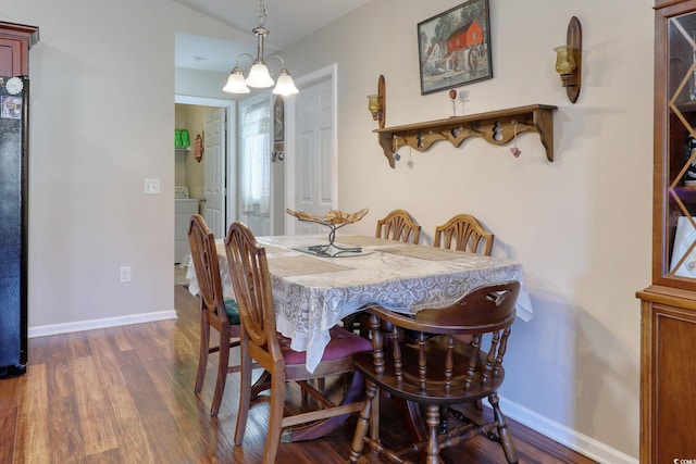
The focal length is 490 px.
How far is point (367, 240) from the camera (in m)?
2.965
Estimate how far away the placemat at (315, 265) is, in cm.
203.5
